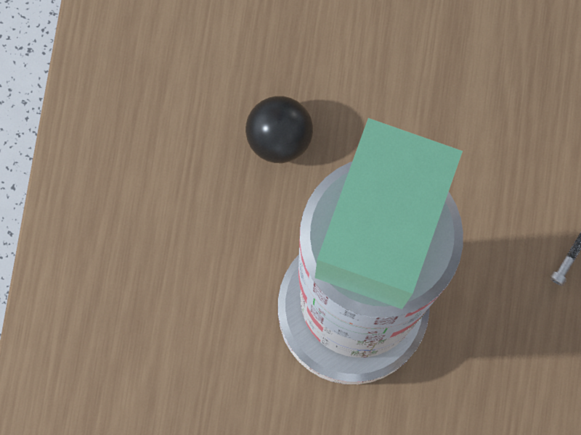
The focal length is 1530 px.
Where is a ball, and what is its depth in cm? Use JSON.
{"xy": [279, 129], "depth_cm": 86.8}
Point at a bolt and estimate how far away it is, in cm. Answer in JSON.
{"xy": [566, 263], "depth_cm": 88.7}
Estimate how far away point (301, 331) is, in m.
0.853
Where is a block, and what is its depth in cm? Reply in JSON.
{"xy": [387, 214], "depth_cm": 56.1}
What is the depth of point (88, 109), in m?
0.910
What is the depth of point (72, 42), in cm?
91.6
